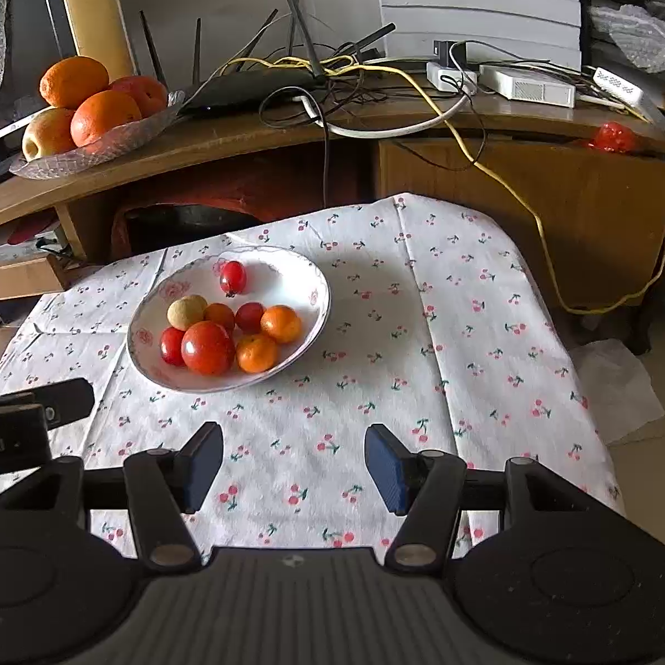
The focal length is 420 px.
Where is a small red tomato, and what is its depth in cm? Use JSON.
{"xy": [232, 280], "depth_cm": 39.1}
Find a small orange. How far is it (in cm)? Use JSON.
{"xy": [257, 350], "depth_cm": 31.2}
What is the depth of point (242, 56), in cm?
58.8
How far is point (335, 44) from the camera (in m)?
0.62
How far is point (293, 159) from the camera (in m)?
0.56
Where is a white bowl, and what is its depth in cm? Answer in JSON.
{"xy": [278, 275], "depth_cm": 39.6}
